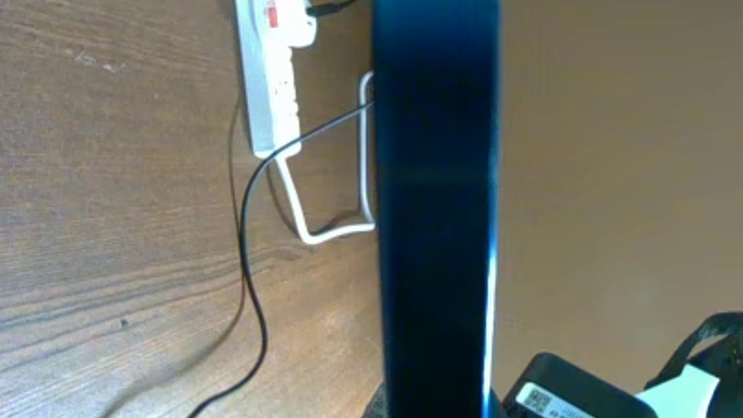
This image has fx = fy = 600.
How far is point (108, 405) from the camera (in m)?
0.364
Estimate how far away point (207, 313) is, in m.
0.469
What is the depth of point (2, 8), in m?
0.319
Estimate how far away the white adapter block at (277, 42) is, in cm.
54.9
